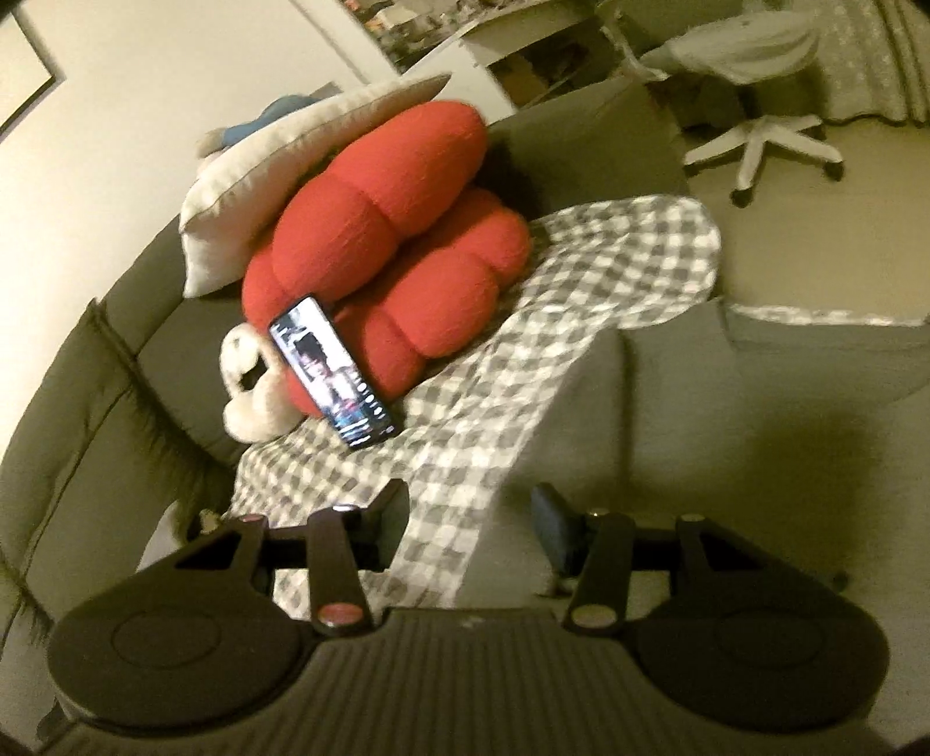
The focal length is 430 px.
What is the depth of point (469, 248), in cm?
41.4
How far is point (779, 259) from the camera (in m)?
0.722
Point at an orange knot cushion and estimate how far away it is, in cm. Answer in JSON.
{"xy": [408, 253], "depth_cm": 42.3}
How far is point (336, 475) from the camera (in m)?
0.419
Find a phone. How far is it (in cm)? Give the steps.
Pixel: (305, 334)
Opposite edges: (288, 309), (376, 442)
Span in the image = √((376 - 288)² + (442 - 309)²) = 159 px
Physical span ≈ 15.4 cm
Distance from the camera = focal length · physical span / span in the image = 430 · 15.4 / 159 = 41.6 cm
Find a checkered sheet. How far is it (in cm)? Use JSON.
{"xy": [625, 263], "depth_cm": 40.6}
